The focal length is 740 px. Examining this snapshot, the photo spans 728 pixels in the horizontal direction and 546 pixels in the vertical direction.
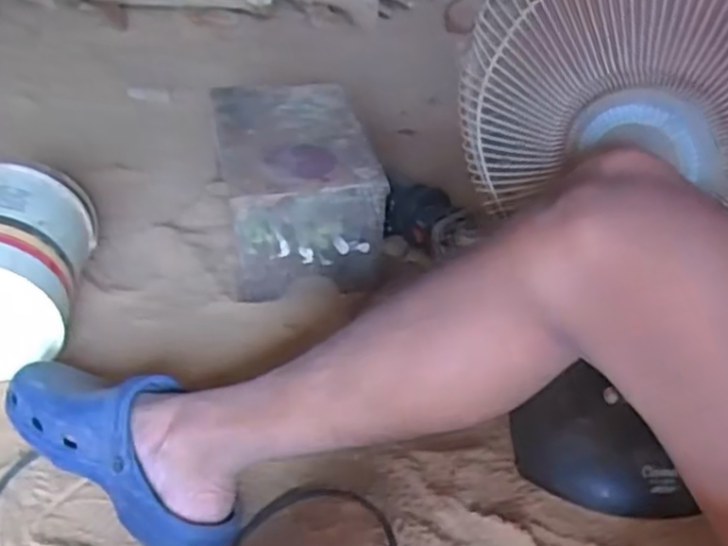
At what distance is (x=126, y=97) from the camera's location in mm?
1285

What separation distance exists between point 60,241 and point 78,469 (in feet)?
0.88

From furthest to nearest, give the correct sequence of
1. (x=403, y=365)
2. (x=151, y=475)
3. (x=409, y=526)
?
(x=409, y=526)
(x=151, y=475)
(x=403, y=365)

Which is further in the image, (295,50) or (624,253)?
(295,50)

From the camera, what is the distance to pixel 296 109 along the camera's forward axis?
1015 mm

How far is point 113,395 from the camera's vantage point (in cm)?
66.4

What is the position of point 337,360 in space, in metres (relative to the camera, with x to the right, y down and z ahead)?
(-0.020, 0.065, 0.548)

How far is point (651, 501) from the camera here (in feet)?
2.33

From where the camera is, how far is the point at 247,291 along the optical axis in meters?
0.93

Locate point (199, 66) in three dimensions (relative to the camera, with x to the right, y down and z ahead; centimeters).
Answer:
(-31.6, -39.7, 142.0)

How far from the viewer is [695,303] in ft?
1.23

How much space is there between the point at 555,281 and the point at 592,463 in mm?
378

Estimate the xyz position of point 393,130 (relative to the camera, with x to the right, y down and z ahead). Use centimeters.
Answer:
(5.3, -25.9, 135.0)

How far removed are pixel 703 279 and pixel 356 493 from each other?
0.45 meters

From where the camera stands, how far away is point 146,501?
0.62m

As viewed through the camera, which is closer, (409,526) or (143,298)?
(409,526)

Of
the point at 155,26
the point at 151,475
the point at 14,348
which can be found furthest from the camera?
the point at 155,26

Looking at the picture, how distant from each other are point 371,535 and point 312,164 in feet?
1.42

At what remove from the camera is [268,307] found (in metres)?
0.93

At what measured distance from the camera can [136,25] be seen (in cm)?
141.2

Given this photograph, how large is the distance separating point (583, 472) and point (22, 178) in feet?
2.21

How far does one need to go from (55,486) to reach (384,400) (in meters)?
0.37
